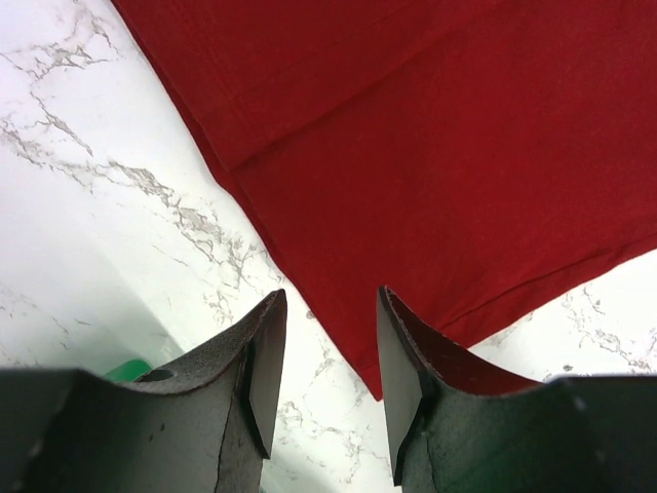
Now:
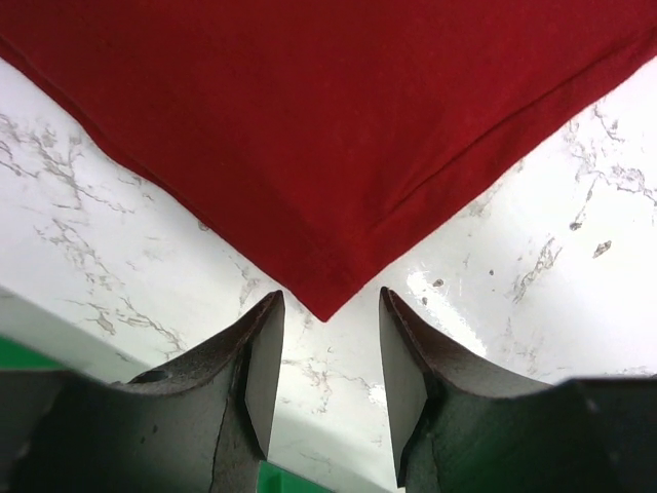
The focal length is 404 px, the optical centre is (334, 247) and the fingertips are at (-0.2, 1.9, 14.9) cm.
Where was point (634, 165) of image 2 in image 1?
[612, 332]
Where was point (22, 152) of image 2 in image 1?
[219, 248]
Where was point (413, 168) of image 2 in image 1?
[459, 304]
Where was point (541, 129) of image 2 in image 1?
[547, 295]
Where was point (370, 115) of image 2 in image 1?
[437, 266]
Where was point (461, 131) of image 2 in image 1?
[495, 286]
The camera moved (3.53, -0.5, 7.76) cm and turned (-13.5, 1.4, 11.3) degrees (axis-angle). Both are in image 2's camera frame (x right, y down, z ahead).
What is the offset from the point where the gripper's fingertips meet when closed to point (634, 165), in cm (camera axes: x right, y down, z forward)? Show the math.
Match in image 1: (612, 332)
Lens distortion: small
Corrected for the turn = (612, 332) rotated by (13.5, -1.4, -11.3) degrees = (598, 182)
Shift in x = 598 - 634 = -36 px
Pixels from centre = 598 - 334 = 264 px
Depth = (focal length × move right - pixels from centre × move ahead) / shift = (404 × 3.53 - 264 × 7.76) / (-36) = (1426.12 - 2048.64) / (-36) = -622.52 / (-36) = 17.3 cm
Right of the camera ≈ 13.1 cm
Down from the camera ≈ -3.5 cm
From the fingertips = (right, down, depth) - fingertips = (13.1, -3.5, 17.3) - (-0.2, 1.9, 14.9) = (13.3, -5.4, 2.4) cm
Is that point where the fingertips would close? no
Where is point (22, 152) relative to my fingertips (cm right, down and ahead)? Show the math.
Match in image 1: (219, 248)
Lens distortion: small
Corrected for the turn = (219, 248) rotated by (13.5, -1.4, -11.3) degrees = (199, 176)
Shift in x = 199 - 22 = 177 px
Pixels from centre = 199 - 334 = -135 px
Depth = (focal length × move right - pixels from centre × move ahead) / shift = (404 × 3.53 - (-135) × 7.76) / 177 = (1426.12 - (-1047.6)) / 177 = 2473.72 / 177 = 14.0 cm
Right of the camera ≈ -11.0 cm
Down from the camera ≈ -3.4 cm
From the fingertips = (right, down, depth) - fingertips = (-11.0, -3.4, 14.0) - (-0.2, 1.9, 14.9) = (-10.8, -5.3, -0.9) cm
Is that point where the fingertips would close? no
